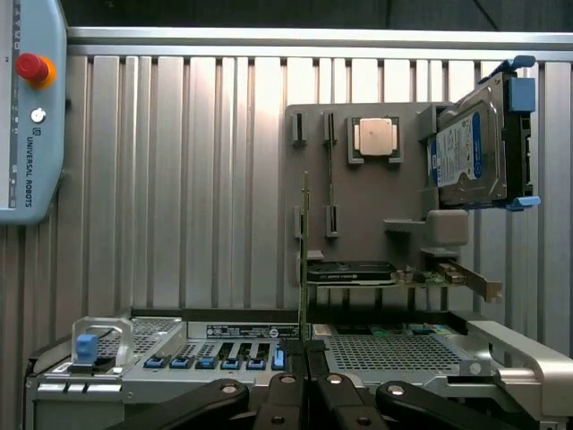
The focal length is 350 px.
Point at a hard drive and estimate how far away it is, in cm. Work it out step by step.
Position in the image: (478, 152)
Edges: (477, 88), (481, 207)
Apparent size = sqrt((481 - 477)**2 + (207 - 88)**2) = 119 px
Real size ~ 10.5 cm
Depth = focal length * real size / apparent size = 350 * 10.5 / 119 = 30.9 cm
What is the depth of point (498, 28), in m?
1.310
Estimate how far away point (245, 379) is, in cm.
26.0
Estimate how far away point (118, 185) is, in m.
0.428
